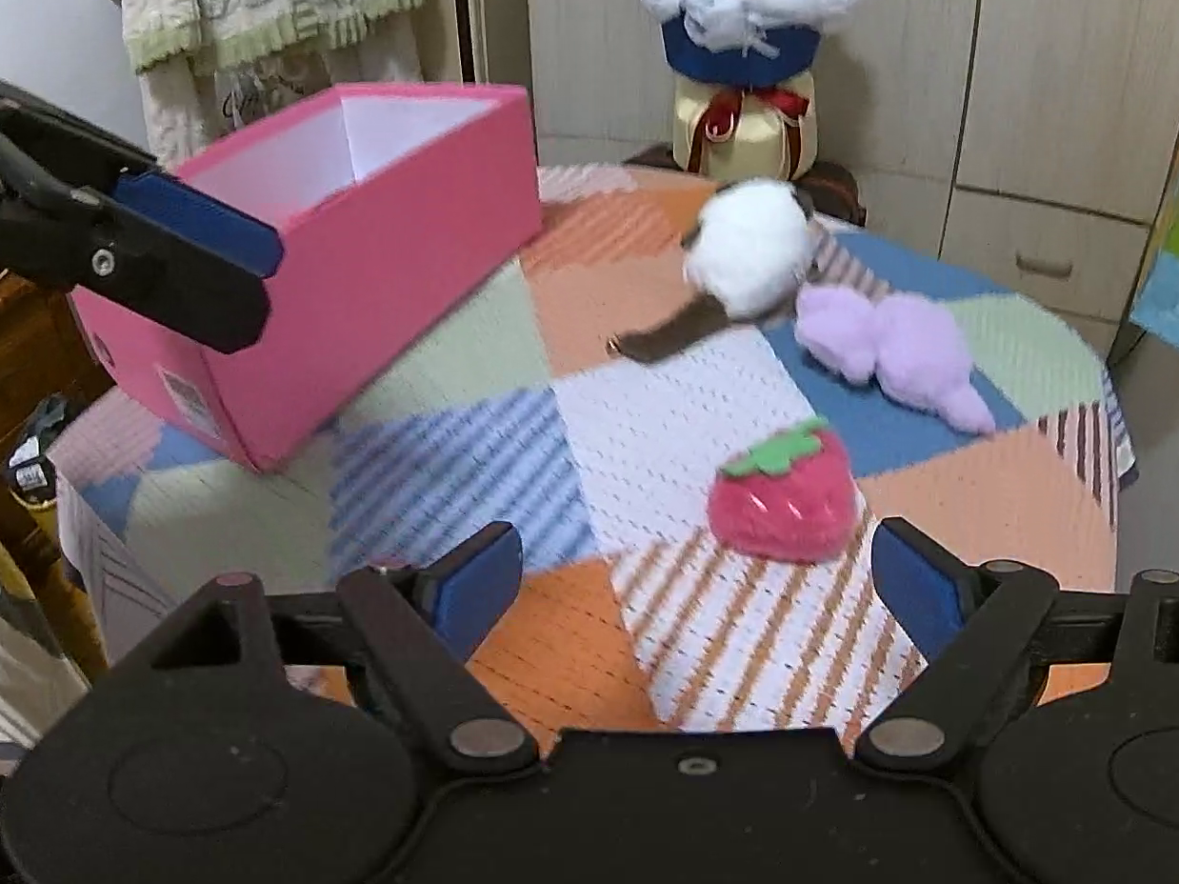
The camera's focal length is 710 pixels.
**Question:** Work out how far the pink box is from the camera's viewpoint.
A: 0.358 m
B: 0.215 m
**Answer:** A: 0.358 m

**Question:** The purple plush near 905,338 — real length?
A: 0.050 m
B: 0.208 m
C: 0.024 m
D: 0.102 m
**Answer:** D: 0.102 m

